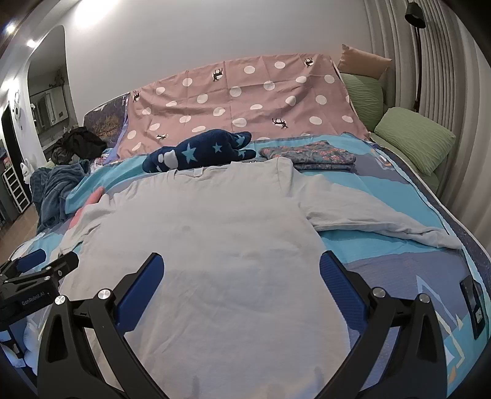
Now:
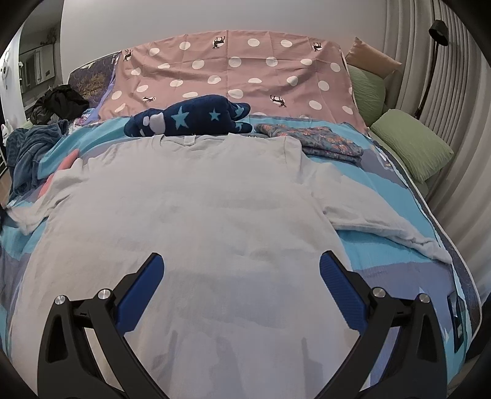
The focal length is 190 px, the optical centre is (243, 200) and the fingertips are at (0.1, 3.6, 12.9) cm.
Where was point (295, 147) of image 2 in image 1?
[286, 166]
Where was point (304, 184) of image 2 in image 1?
[294, 197]
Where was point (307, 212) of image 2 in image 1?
[291, 220]
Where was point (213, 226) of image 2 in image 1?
[216, 238]
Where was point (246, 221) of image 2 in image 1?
[242, 232]
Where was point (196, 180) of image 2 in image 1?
[204, 204]
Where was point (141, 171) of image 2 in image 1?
[159, 201]
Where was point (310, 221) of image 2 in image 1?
[293, 227]
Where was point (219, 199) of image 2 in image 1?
[223, 218]
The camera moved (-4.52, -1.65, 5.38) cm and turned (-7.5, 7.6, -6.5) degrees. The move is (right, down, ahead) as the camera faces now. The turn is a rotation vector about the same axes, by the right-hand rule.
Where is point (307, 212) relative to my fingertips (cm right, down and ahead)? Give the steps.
In image 1: (291, 220)
Lens distortion: small
Corrected for the turn = (291, 220) rotated by (7.5, -7.6, 6.5) degrees = (264, 199)
Disparity in x = 264 - 307 = -43 px
Pixels from centre = 264 - 243 = 21 px
Depth = (focal length × move right - pixels from centre × move ahead) / disparity = (190 × (-4.52) - 21 × 5.38) / (-43) = (-858.8 - 112.98) / (-43) = -971.78 / (-43) = 22.6 cm
Right of the camera ≈ 7.9 cm
Down from the camera ≈ 1.5 cm
Offset = (right, down, depth) - fingertips = (7.9, 1.5, 22.6) - (0.1, 3.6, 12.9) = (7.8, -2.1, 9.7) cm
If I closed now, would that point be between the fingertips? no
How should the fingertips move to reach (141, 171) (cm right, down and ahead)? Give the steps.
In image 1: (159, 201)
Lens distortion: too large to triangulate
Depth ≈ 28.6 cm
Right of the camera ≈ -17.3 cm
Down from the camera ≈ -4.9 cm
Offset = (right, down, depth) - fingertips = (-17.3, -4.9, 28.6) - (0.1, 3.6, 12.9) = (-17.4, -8.5, 15.7) cm
If I closed now, would that point be between the fingertips? no
